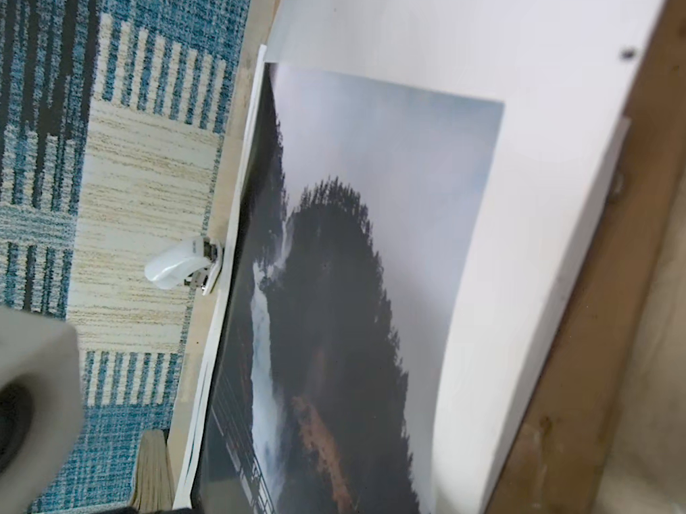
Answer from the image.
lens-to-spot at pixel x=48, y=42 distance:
0.474 metres.
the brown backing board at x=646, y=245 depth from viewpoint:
0.079 metres.
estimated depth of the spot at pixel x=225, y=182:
0.444 metres.
